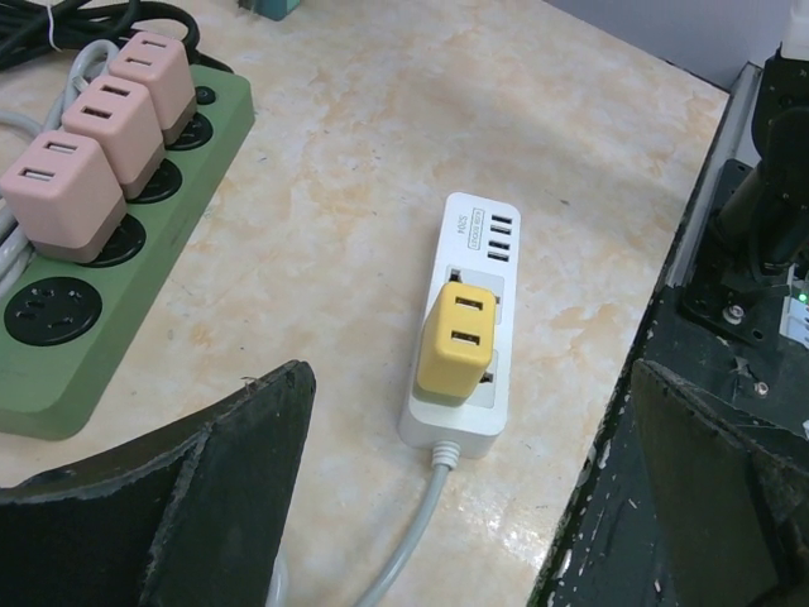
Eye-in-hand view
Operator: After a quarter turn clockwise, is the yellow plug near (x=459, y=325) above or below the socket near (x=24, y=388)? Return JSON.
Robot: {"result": "below"}
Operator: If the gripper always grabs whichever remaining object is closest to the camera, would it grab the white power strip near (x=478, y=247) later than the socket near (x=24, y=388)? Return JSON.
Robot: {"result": "yes"}
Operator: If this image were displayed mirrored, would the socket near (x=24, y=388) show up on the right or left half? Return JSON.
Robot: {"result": "right"}
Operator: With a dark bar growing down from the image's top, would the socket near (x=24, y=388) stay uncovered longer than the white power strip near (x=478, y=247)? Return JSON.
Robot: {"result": "yes"}
